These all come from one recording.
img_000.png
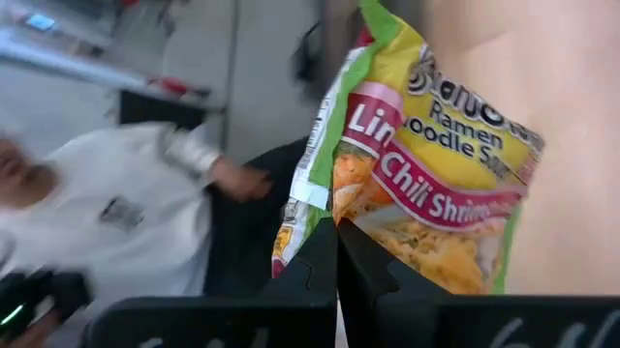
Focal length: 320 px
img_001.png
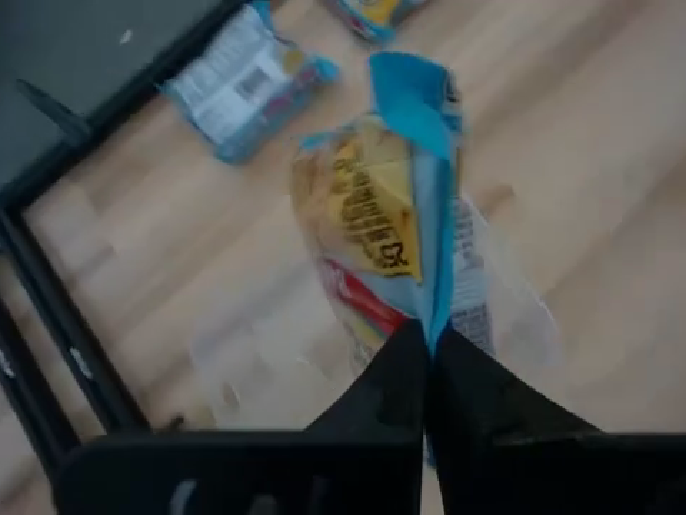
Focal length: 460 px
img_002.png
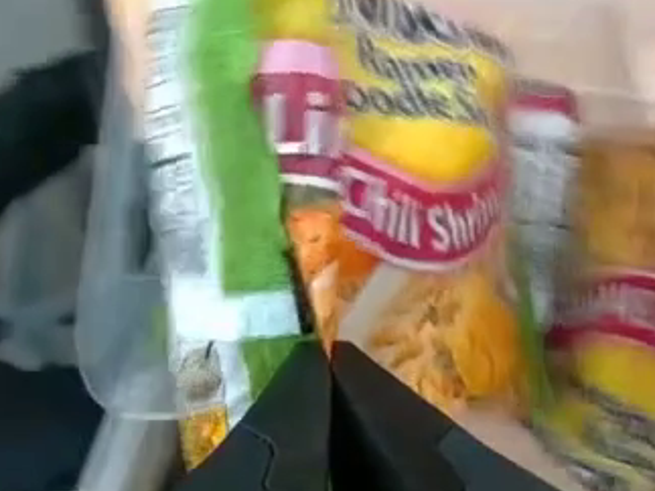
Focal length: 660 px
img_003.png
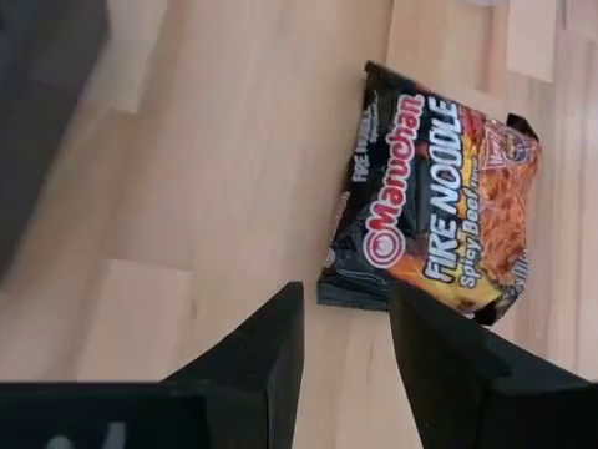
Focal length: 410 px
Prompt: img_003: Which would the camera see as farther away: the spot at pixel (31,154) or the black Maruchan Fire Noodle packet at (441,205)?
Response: The black Maruchan Fire Noodle packet at (441,205).

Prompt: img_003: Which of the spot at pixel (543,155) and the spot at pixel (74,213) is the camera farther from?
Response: The spot at pixel (543,155).

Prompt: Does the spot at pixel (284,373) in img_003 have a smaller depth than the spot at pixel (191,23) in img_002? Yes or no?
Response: Yes.

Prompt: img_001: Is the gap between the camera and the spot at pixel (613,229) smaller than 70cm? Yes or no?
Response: Yes.

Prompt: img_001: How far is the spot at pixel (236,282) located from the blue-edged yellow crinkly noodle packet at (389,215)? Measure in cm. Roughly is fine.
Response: 29cm.

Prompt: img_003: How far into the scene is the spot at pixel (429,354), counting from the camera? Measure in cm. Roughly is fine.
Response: 8cm.

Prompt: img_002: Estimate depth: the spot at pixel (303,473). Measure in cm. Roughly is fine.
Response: 6cm.

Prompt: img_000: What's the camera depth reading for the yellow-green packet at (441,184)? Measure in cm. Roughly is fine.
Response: 13cm.

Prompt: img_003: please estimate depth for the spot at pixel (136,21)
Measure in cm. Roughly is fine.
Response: 23cm.

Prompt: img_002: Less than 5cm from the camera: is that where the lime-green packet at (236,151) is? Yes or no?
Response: No.

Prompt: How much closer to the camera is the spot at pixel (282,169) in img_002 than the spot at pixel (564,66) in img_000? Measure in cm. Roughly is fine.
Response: 16cm.

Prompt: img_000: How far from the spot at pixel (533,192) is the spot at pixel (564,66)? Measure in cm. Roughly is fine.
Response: 11cm.

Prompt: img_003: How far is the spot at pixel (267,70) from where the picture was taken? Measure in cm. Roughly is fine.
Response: 24cm.

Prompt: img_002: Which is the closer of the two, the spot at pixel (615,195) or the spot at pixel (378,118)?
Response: The spot at pixel (378,118).

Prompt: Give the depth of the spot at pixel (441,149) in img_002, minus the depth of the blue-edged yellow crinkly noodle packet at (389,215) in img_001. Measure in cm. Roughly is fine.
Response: 3cm.

